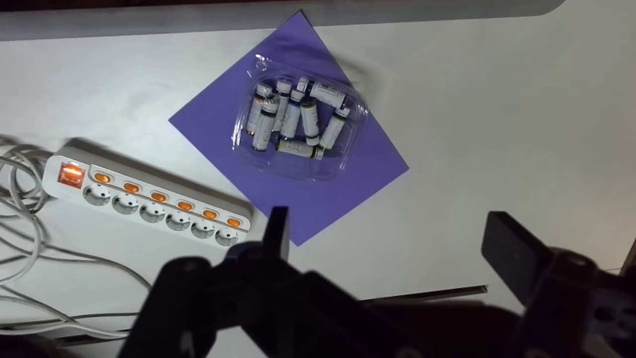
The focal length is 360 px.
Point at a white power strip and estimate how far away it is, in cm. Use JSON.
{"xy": [93, 178], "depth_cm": 55.4}
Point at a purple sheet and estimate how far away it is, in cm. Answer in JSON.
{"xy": [319, 200], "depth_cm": 66.8}
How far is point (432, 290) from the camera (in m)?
0.83
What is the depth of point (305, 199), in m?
0.66
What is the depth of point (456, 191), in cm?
70.2
